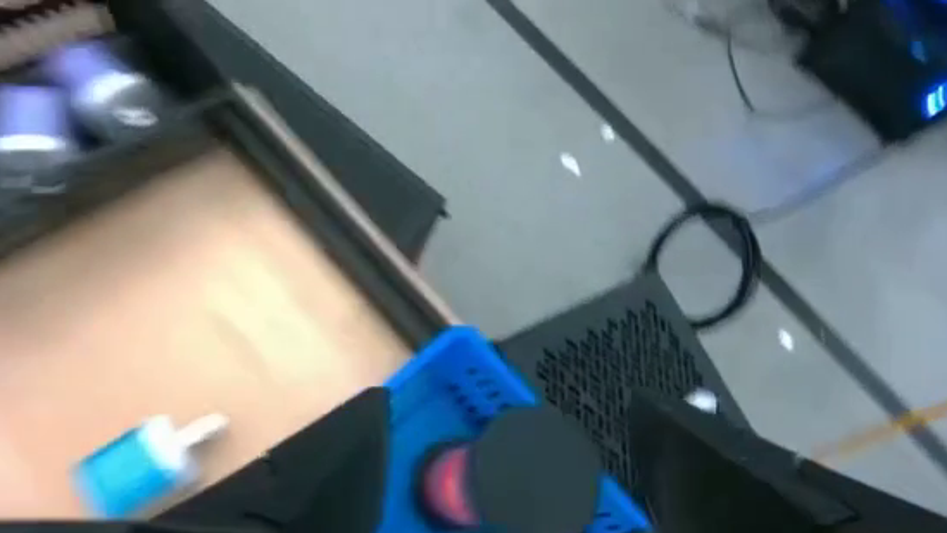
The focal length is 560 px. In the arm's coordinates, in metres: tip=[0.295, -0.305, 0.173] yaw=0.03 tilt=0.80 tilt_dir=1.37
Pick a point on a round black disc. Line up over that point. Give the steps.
Round black disc: pixel (530, 470)
Where the gripper would land: (392, 495)
Offset right in the image ≈ 0.029 m
Offset up in the image ≈ -0.002 m
Image right, in the arm's axes = (cos(yaw), sin(yaw)) = (cos(0.03), sin(0.03)) = (1.000, 0.030)
Image up, in the arm's axes = (-sin(yaw), cos(yaw)) = (-0.030, 1.000)
Move = offset right * image right + offset up * image up = 0.029 * (1.000, 0.030) + (-0.002) * (-0.030, 1.000) = (0.029, -0.001) m
Goal = tip + move = (0.295, -0.305) + (0.029, -0.001) = (0.324, -0.306) m
Distance to move = sqrt(0.029^2 + (-0.001)^2) = 0.029 m
Lined up before the move (within 0.02 m)? 0.029 >= 0.02, so no
